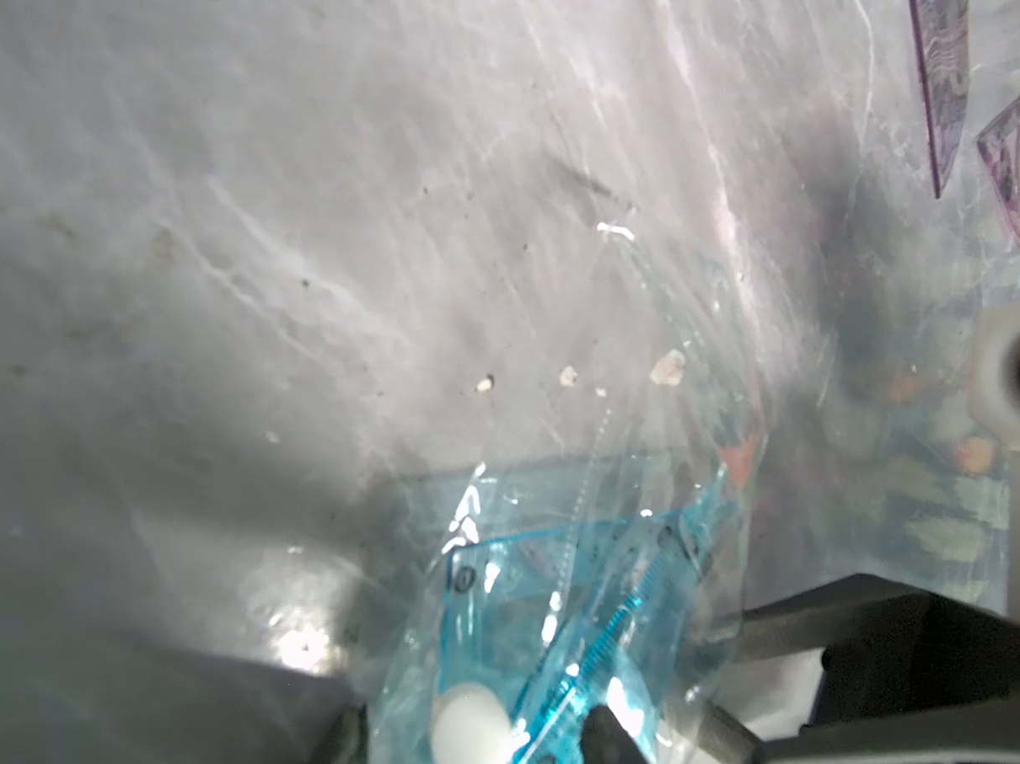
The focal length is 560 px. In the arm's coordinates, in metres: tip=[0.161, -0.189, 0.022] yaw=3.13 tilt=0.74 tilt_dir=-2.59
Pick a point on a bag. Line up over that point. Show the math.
Bag: pixel (517, 649)
Going straight down, the gripper lands at: (455, 708)
Gap right in the image ≈ 0.015 m
Gap up in the image ≈ 0.006 m
Image right, in the arm's axes = (cos(yaw), sin(yaw)) = (cos(3.13), sin(3.13)) = (-1.000, 0.012)
Image up, in the arm's axes = (-sin(yaw), cos(yaw)) = (-0.012, -1.000)
Move = gap right · image right + gap up · image up = 0.015 · (-1.000, 0.012) + 0.006 · (-0.012, -1.000) = (-0.015, -0.006) m
Target = tip + move = (0.161, -0.189) + (-0.015, -0.006) = (0.146, -0.195) m
Length of the move = √((-0.015)² + (-0.006)²) = 0.016 m
Lined up before the move (within 0.02 m)? 0.016 < 0.02, so yes
